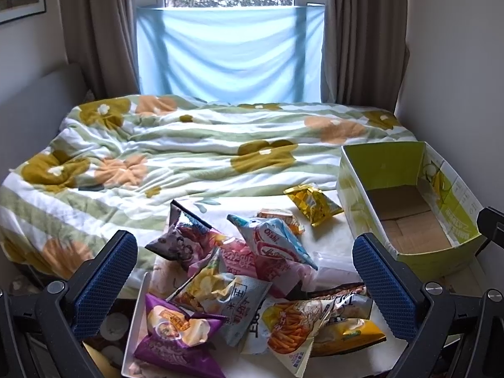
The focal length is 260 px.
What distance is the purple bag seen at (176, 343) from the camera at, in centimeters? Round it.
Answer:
Around 25cm
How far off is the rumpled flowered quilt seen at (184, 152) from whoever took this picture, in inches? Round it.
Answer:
Around 45in
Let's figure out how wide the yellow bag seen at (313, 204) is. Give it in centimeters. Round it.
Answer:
Around 7cm
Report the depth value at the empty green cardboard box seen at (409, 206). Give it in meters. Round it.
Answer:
Around 0.56m
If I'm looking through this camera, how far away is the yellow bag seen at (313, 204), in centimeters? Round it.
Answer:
Around 53cm
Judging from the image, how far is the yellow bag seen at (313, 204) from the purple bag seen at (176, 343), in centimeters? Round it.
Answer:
Around 39cm
